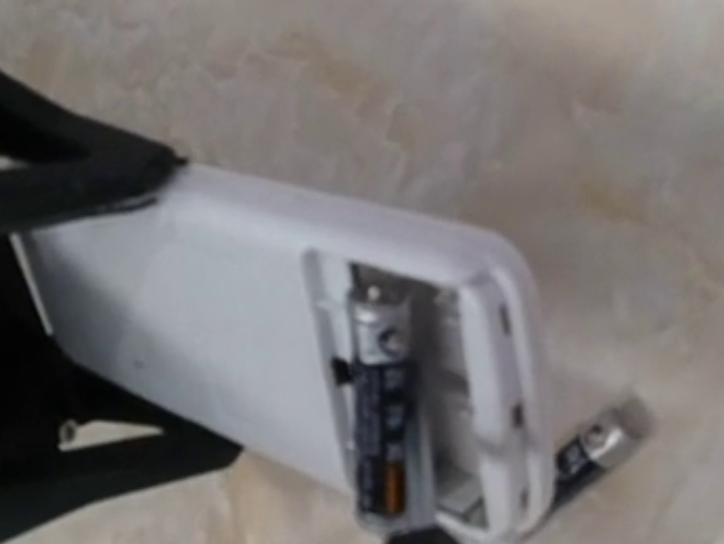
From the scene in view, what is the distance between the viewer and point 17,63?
1.344 feet

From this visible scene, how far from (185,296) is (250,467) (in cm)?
11.7

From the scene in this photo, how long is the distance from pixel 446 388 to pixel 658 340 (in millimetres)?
81

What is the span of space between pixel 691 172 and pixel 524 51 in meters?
0.057

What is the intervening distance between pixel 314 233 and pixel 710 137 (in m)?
0.110

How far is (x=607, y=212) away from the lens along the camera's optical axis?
0.240 meters

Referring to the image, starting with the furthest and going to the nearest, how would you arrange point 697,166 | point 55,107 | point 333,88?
point 333,88, point 697,166, point 55,107

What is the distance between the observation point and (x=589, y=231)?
9.57 inches

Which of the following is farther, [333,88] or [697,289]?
[333,88]

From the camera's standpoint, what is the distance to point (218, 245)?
0.176m

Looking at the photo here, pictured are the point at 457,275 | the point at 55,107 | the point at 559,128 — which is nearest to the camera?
the point at 457,275

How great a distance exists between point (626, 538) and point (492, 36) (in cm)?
12.9

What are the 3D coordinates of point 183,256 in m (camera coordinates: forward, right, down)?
(0.185, -0.031, -0.003)

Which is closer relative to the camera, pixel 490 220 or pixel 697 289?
pixel 697 289

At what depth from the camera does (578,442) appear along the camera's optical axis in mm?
227

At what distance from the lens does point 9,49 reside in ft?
1.365

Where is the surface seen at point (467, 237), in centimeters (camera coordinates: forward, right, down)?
(14.9, 1.5, -0.5)

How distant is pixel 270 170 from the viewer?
31.1 centimetres

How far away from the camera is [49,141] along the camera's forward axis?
202 mm

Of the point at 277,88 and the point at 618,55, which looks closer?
the point at 618,55

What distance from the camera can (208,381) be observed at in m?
0.199

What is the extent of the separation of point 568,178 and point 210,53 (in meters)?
0.139

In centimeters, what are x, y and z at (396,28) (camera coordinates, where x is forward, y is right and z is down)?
(29.0, 0.9, -6.7)
